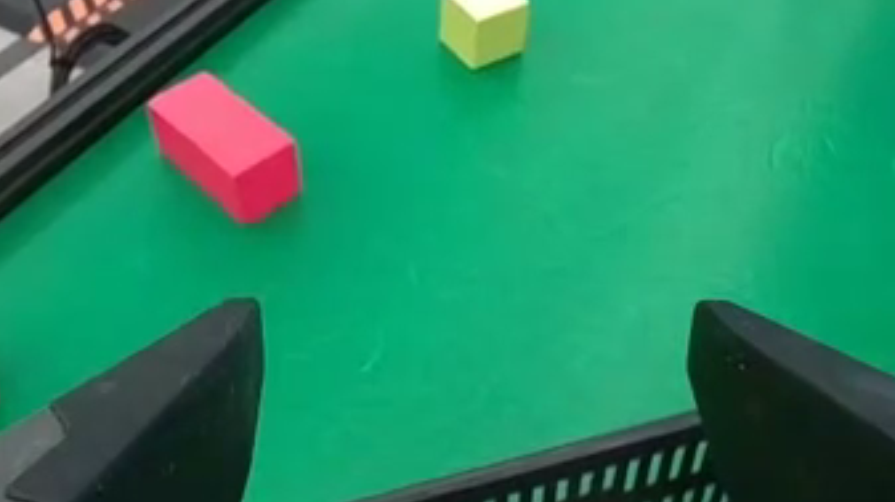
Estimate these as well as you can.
Prompt: Figure out the distance from the fingertips to the red block at column 229, row 150.
A. 110.7 centimetres
B. 235.7 centimetres
C. 24.4 centimetres
D. 52.0 centimetres
Response: C

